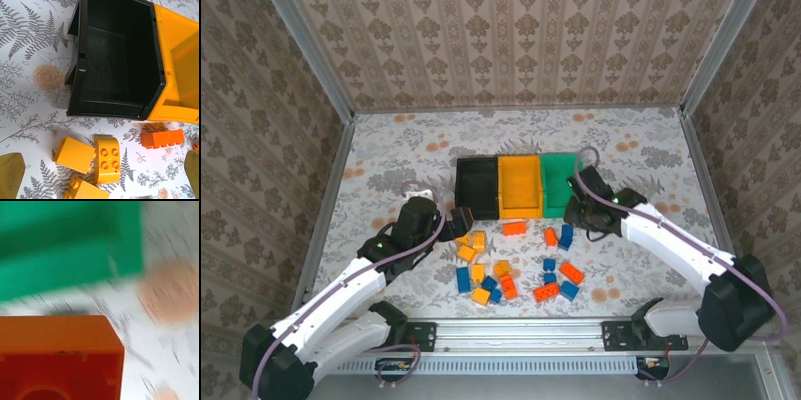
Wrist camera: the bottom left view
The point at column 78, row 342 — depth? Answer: Roughly 65 mm.
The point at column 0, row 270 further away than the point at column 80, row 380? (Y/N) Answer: Y.
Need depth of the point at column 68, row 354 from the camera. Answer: Roughly 62 mm.
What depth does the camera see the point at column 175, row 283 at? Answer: Roughly 202 mm.
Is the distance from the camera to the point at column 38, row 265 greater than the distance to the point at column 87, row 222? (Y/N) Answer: N.
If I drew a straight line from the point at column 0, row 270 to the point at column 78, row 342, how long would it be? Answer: Roughly 108 mm.
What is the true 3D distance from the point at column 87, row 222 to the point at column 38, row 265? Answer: Roughly 54 mm.
